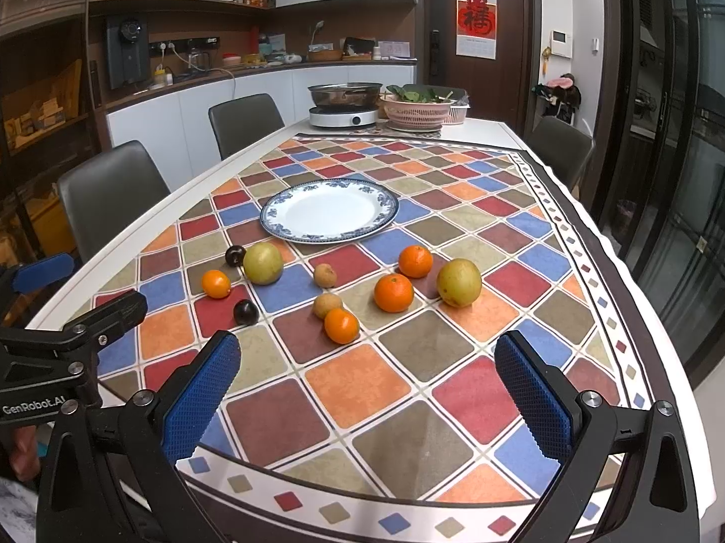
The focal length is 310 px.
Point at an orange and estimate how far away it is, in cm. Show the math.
Pixel: (392, 290)
Endpoints: (374, 293), (413, 293)
Size in pixels = 413 − 374 = 39 px
Physical size ≈ 3.9 cm
Distance = focal length × physical size / size in pixels = 310 × 3.9 / 39 = 31.0 cm
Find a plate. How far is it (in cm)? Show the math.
Pixel: (331, 210)
Endpoints: (260, 217), (398, 205)
Size in pixels = √((398 − 260)² + (217 − 205)²) = 139 px
Physical size ≈ 21.8 cm
Distance = focal length × physical size / size in pixels = 310 × 21.8 / 139 = 48.6 cm
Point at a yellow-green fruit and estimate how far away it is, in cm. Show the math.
Pixel: (459, 283)
Endpoints: (447, 263), (471, 303)
Size in pixels = √((471 − 447)² + (303 − 263)²) = 47 px
Physical size ≈ 4.8 cm
Distance = focal length × physical size / size in pixels = 310 × 4.8 / 47 = 31.7 cm
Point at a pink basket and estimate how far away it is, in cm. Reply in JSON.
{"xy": [412, 116], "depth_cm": 90.4}
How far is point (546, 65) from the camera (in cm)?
182.7
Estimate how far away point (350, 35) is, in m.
2.03
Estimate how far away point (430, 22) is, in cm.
200.5
